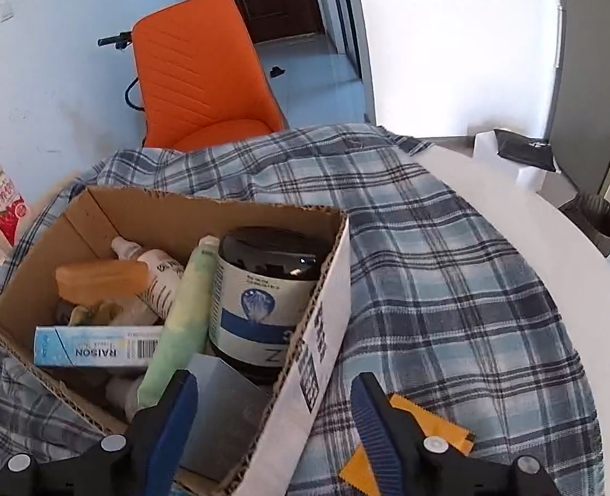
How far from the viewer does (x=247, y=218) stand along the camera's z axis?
6.89 inches

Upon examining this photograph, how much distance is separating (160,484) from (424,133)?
64.63 inches

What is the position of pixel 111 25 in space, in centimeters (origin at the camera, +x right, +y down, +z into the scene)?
(-98.7, -126.6, 131.9)

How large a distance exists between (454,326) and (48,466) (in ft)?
0.70

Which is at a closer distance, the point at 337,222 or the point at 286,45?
the point at 337,222

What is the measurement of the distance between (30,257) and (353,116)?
71.14 inches

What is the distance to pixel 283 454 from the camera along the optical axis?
0.384 feet

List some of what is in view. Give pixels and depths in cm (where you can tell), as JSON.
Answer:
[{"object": "dark bin", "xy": [596, 221]}, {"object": "orange chair", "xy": [200, 72], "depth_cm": 87.6}, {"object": "pale green tube", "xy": [184, 331], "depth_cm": 14.3}, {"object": "cardboard box", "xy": [316, 342]}, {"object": "dark jar", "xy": [266, 298], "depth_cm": 13.0}, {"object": "blue plaid cloth", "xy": [437, 276], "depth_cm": 22.1}]

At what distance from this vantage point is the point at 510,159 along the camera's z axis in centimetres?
113.2

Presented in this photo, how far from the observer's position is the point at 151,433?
70 millimetres

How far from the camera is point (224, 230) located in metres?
0.19

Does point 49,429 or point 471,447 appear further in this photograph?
point 49,429

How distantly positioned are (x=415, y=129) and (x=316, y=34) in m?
2.47

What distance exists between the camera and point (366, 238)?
24.8 centimetres

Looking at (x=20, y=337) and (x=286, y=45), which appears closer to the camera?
(x=20, y=337)

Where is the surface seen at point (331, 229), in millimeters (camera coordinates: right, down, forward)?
(12, -9, 157)

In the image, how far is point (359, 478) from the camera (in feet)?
0.47

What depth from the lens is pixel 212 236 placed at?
0.623 ft
